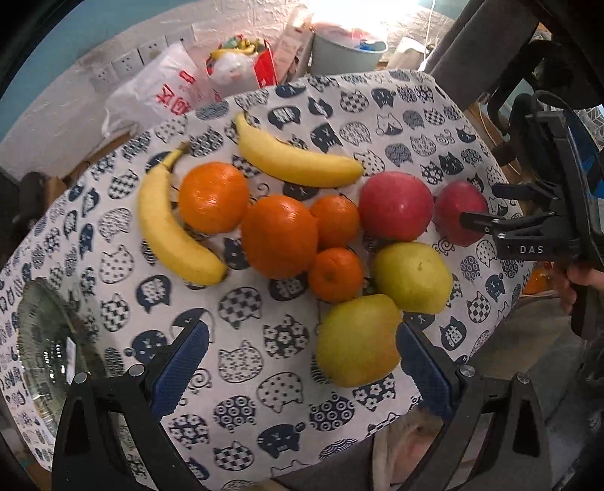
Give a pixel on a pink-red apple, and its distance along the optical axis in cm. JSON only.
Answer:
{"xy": [394, 206], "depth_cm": 18.1}

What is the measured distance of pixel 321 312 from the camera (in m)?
0.21

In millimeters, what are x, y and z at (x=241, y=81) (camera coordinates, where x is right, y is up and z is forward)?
(-145, 422, 435)

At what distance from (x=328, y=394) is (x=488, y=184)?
14.35 inches

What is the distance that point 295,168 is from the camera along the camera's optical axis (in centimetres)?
21.2

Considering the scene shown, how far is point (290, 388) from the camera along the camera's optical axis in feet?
0.61

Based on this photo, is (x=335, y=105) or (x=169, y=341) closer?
(x=169, y=341)

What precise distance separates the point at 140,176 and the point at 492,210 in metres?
0.47

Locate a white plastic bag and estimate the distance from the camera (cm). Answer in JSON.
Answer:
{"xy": [166, 90], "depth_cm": 41.3}

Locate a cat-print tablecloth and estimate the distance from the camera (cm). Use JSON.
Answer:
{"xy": [264, 339], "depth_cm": 19.8}

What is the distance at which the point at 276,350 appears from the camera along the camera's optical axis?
196mm

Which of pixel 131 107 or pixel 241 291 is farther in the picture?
pixel 131 107

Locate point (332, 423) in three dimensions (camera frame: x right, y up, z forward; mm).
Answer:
(29, -153, 168)

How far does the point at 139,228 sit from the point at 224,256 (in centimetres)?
9.7

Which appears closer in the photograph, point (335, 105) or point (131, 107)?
point (335, 105)

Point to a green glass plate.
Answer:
(49, 351)

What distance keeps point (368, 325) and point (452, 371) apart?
8.8cm

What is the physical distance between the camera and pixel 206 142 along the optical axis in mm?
223

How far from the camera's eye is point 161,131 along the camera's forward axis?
207 millimetres

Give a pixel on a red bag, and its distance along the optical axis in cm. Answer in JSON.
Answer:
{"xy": [260, 64], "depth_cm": 43.0}

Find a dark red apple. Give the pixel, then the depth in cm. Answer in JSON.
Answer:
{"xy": [458, 212], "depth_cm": 19.7}

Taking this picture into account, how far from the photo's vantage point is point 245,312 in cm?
20.1

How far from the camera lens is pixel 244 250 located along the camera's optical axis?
0.597 ft
